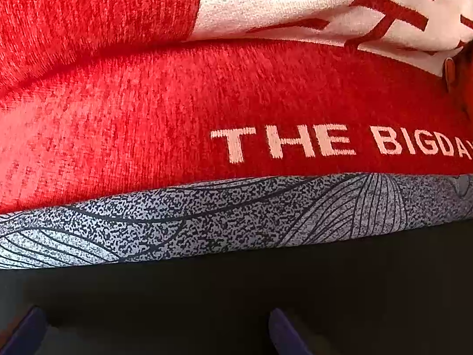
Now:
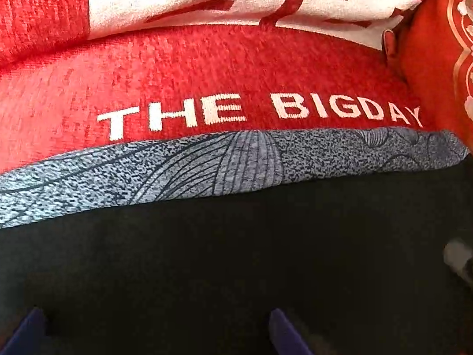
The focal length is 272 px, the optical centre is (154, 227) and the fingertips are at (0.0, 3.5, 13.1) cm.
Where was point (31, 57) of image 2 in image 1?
[115, 53]
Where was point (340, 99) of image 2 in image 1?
[422, 134]
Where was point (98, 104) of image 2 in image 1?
[208, 118]
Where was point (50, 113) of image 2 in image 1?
[151, 122]
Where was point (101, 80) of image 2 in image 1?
[205, 90]
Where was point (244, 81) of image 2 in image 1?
[346, 110]
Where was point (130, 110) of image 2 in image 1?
[246, 131]
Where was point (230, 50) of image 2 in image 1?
[326, 74]
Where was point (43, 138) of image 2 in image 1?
[147, 150]
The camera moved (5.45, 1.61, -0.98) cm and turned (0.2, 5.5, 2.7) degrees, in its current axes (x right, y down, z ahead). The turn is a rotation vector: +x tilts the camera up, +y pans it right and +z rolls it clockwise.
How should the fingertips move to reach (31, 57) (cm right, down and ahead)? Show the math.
Match in image 1: (115, 53)
Lens distortion: too large to triangulate
Depth by eye ~ 18.2 cm
Right of the camera ~ -10.5 cm
Down from the camera ~ -14.5 cm
Offset = (right, down, depth) - fingertips = (-10.5, -14.5, 18.2) - (0.0, 3.5, 13.1) = (-10.5, -18.0, 5.1) cm
Between the fingers? no
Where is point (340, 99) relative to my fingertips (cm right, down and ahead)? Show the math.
Match in image 1: (422, 134)
Lens distortion: too large to triangulate
Depth by eye ~ 16.2 cm
Right of the camera ~ 14.8 cm
Down from the camera ~ -10.2 cm
Offset = (right, down, depth) - fingertips = (14.8, -10.2, 16.2) - (0.0, 3.5, 13.1) = (14.8, -13.7, 3.1) cm
Between the fingers? no
